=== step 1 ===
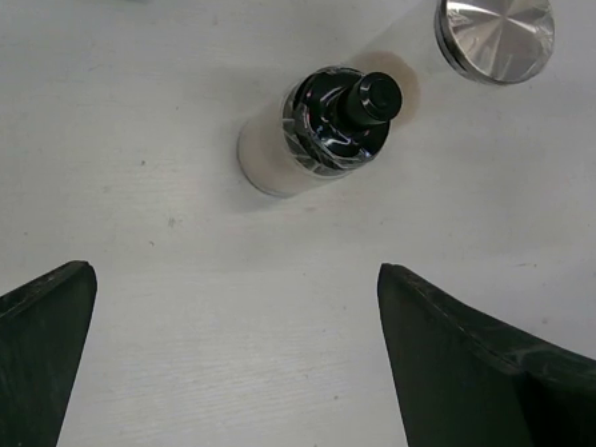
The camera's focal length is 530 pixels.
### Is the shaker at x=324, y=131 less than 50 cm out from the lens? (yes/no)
Yes

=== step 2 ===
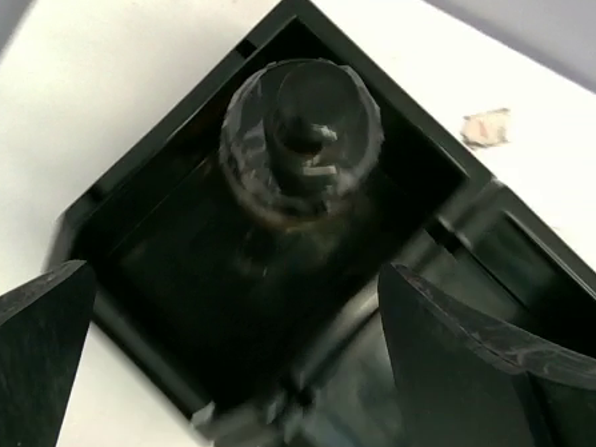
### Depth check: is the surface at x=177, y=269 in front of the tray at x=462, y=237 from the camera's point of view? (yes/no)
No

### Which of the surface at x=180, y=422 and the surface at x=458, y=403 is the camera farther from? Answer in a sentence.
The surface at x=180, y=422 is further.

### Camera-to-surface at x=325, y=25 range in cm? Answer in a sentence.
I'd say 23.5 cm.

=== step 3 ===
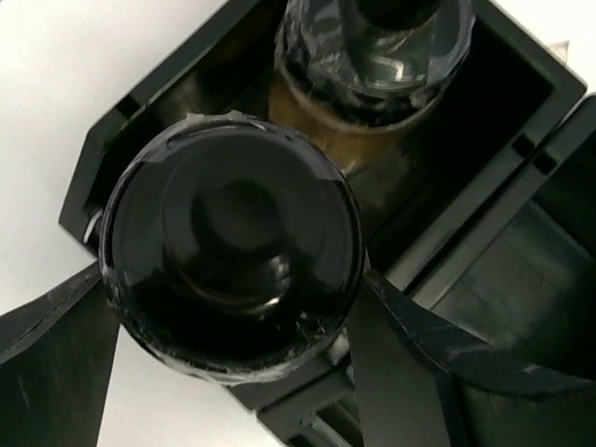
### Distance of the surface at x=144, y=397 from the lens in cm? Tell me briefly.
Depth: 24.9 cm.

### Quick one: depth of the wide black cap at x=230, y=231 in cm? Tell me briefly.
Estimated at 10.8 cm.

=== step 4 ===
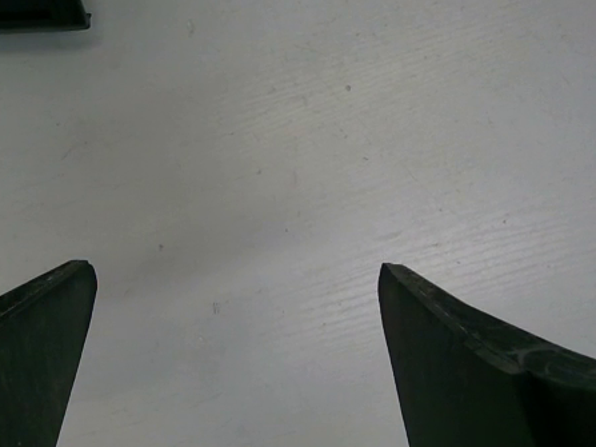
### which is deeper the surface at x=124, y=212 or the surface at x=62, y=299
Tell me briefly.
Probably the surface at x=124, y=212.

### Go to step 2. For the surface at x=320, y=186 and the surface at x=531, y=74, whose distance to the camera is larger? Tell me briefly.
Probably the surface at x=531, y=74.

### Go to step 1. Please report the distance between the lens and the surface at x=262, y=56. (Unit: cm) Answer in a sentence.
The camera is 38.8 cm from the surface at x=262, y=56.

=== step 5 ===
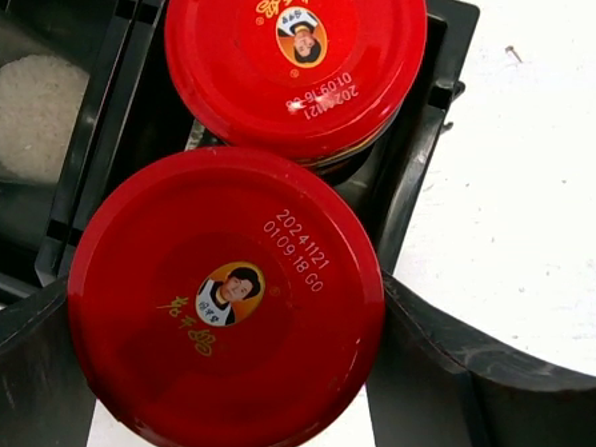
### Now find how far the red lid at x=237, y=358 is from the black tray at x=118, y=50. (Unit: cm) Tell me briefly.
13.7 cm

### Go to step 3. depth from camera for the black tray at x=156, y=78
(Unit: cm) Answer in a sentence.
The black tray at x=156, y=78 sits about 18.6 cm away.

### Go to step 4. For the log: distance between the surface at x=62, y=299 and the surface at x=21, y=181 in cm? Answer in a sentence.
It comes to 18.4 cm.

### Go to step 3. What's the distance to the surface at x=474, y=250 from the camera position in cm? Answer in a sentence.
That's 19.0 cm.

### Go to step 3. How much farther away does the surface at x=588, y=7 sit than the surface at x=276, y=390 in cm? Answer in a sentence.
The surface at x=588, y=7 sits 9.0 cm further back.

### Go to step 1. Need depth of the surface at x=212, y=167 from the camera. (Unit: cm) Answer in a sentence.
Its depth is about 36.8 cm.

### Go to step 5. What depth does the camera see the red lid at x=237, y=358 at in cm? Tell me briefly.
11.2 cm, roughly.

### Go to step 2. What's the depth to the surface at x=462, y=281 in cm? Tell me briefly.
Roughly 31.1 cm from the viewpoint.

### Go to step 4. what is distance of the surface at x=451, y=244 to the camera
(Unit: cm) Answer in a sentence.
That's 29.2 cm.

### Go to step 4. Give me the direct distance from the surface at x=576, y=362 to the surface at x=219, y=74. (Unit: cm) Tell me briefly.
About 23.3 cm apart.

